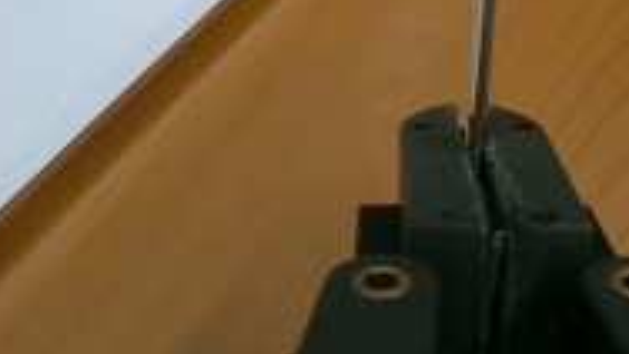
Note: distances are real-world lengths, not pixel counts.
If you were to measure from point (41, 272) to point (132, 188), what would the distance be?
0.094 feet

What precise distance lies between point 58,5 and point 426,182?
17.5 centimetres

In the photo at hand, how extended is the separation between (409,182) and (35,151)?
0.143m

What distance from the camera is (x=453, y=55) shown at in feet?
0.683

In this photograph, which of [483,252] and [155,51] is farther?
[155,51]

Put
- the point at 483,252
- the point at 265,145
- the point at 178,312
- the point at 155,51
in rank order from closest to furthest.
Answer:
the point at 483,252
the point at 178,312
the point at 265,145
the point at 155,51

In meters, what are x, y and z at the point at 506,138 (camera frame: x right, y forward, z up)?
(0.027, 0.101, 0.005)

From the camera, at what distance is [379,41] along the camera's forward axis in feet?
0.696

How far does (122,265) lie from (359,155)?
0.065 metres

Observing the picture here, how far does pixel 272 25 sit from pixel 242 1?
1.1 cm

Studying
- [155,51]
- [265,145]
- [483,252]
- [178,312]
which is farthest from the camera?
[155,51]

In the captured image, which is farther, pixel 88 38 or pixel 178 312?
pixel 88 38

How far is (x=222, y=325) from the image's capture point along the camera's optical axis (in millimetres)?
176

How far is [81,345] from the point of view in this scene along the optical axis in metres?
0.176

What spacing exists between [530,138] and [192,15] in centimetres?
14.8

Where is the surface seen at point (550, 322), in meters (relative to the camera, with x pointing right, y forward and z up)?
(0.026, 0.079, -0.016)

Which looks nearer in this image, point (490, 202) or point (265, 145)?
point (490, 202)

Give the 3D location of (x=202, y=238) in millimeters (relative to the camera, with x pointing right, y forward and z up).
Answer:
(-27, 186, -15)

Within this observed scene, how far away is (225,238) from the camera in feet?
0.609

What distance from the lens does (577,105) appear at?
0.648 feet

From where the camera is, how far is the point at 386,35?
8.38 inches

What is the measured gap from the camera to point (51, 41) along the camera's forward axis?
22.2 cm

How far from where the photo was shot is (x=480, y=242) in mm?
79
